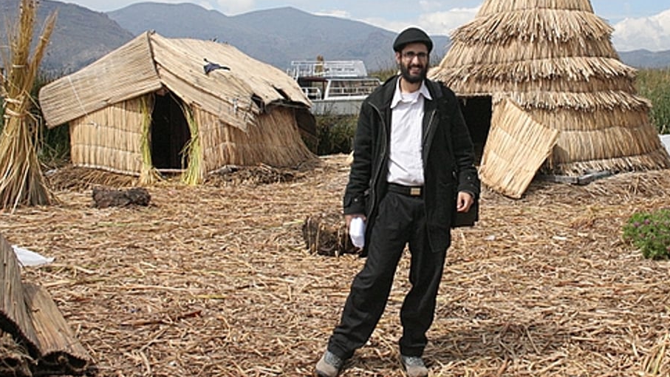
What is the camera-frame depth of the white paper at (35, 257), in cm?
595.3
